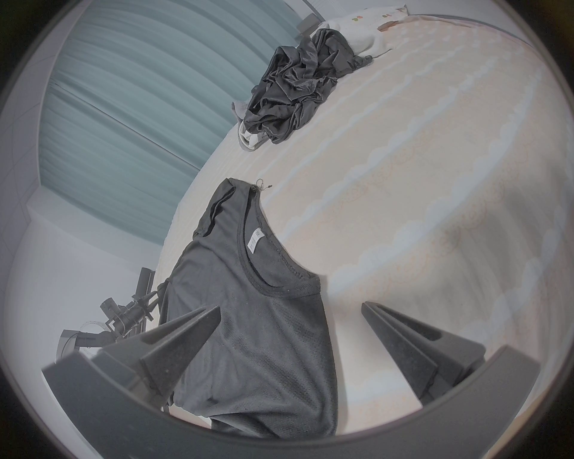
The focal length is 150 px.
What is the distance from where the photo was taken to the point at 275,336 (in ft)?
0.41

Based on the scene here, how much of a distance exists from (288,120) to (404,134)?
0.21 metres

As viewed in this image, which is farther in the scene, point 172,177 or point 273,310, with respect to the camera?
point 172,177

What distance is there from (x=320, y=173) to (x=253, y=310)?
170 millimetres

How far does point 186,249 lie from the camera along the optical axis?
1.342 ft

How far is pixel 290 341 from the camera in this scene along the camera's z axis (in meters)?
0.11

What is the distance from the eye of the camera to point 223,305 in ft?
0.65

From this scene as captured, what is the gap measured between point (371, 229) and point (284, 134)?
0.24 metres

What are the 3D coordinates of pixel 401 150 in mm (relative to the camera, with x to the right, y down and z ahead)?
(105, -72, 111)

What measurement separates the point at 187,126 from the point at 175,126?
0.415 feet

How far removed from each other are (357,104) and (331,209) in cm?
17.8

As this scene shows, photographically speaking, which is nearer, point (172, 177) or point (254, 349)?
point (254, 349)

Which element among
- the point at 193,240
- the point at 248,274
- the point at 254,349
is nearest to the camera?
the point at 254,349

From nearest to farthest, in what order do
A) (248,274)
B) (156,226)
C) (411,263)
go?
(411,263), (248,274), (156,226)

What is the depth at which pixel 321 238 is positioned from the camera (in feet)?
0.45

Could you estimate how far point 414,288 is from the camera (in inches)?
2.95

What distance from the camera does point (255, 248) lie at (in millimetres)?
195

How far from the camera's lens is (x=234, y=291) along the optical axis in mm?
191

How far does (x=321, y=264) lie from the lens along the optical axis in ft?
0.42

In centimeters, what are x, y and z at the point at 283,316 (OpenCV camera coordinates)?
(-0.3, 7.7, 12.7)

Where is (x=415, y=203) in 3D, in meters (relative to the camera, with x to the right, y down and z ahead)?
(0.094, -0.019, 0.092)

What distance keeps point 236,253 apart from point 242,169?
9.21 inches

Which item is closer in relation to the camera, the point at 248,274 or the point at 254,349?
the point at 254,349
